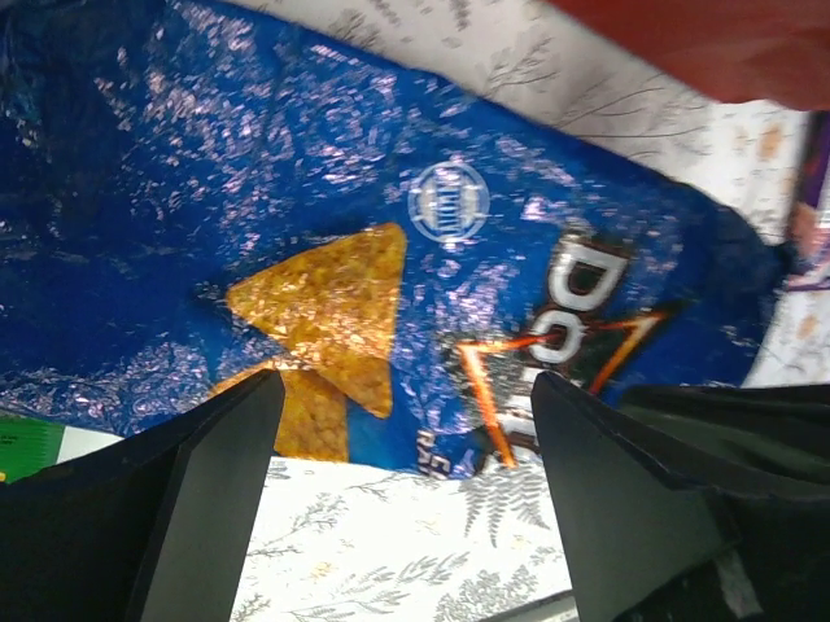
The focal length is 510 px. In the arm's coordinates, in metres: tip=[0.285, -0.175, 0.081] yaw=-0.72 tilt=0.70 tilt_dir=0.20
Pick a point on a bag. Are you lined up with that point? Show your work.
Bag: pixel (240, 195)
Going straight down, the gripper lands at: (352, 332)
Offset right in the picture ≈ -0.033 m
Offset up in the picture ≈ 0.050 m
Picture right, in the arm's axes = (cos(yaw), sin(yaw)) = (cos(-0.72), sin(-0.72)) = (0.752, -0.659)
Picture up, in the arm's axes = (-sin(yaw), cos(yaw)) = (0.659, 0.752)
Move = offset right × picture right + offset up × picture up = -0.033 × (0.752, -0.659) + 0.050 × (0.659, 0.752) = (0.008, 0.059) m
Target = tip + move = (0.285, -0.175) + (0.008, 0.059) = (0.293, -0.116) m
Distance to move = √(0.008² + 0.059²) = 0.060 m
Lined up (within 0.02 m)? 0.060 ≥ 0.02, so no
